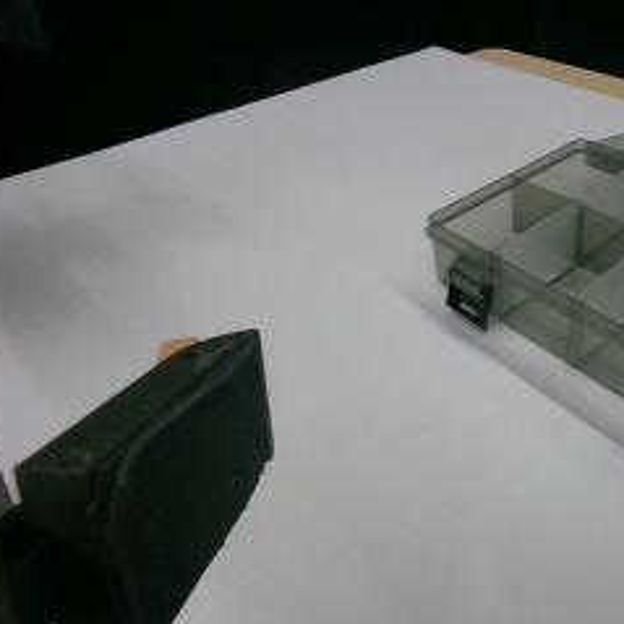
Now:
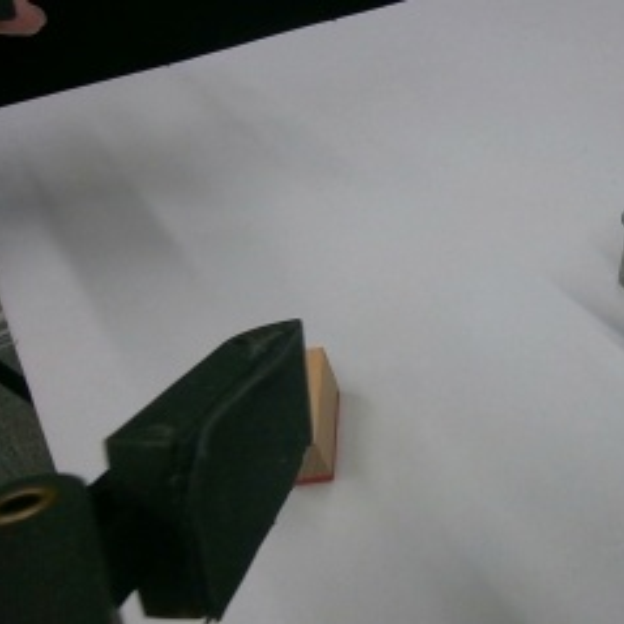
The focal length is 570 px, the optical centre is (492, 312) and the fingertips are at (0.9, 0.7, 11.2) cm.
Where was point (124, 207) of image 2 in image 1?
[47, 272]
